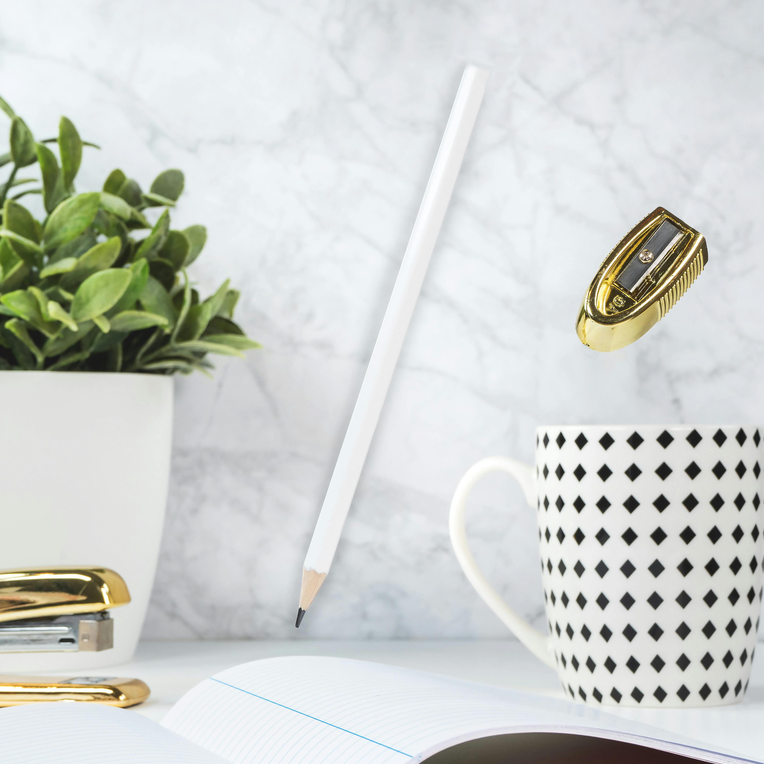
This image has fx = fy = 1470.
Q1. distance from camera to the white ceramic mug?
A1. 46.7 centimeters

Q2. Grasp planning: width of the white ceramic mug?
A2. 9.1 centimeters

